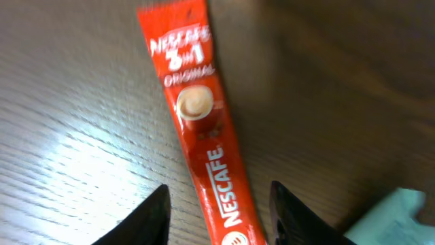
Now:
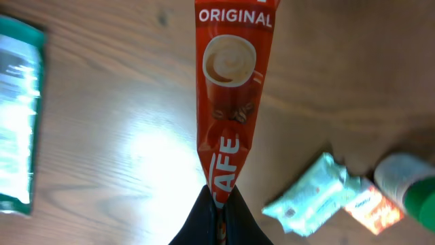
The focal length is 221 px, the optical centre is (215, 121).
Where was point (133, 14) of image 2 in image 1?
out of view
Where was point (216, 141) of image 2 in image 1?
moved
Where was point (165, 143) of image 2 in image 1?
out of view
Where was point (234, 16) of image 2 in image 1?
moved
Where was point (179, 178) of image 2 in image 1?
[20, 202]
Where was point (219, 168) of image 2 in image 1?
moved
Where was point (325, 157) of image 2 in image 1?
[404, 190]
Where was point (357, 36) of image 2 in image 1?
out of view
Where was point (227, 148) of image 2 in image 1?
moved
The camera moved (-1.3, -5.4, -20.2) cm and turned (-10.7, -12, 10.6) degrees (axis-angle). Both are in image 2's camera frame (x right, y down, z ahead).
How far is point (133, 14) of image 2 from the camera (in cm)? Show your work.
Same point in image 1: out of view, so can't triangulate
Depth: about 27.6 cm
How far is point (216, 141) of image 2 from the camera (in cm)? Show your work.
Same point in image 1: it moved, so can't triangulate
Depth: about 7.4 cm
